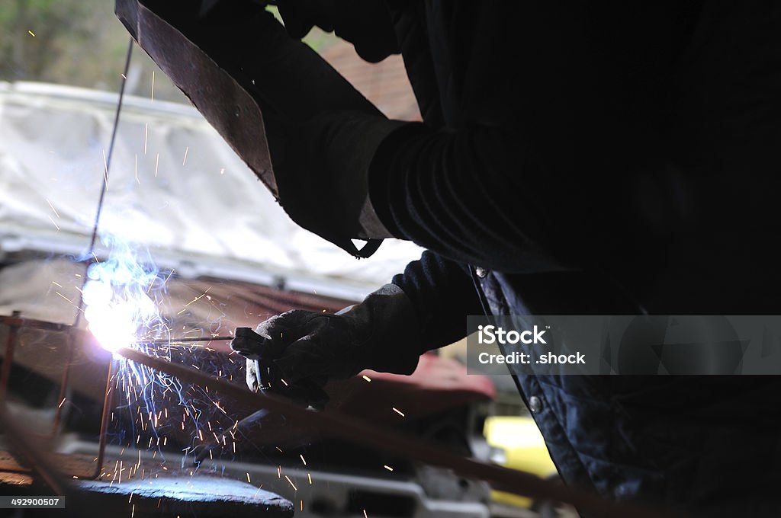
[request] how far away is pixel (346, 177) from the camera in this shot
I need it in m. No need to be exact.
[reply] Approximately 1.2 m.
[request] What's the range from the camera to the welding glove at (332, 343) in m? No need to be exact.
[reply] Approximately 1.4 m.
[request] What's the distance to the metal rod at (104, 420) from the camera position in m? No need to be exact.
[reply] Approximately 1.5 m.
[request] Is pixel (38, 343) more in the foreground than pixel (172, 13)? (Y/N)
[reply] N.
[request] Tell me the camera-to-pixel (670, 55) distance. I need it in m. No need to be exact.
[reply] Approximately 1.2 m.
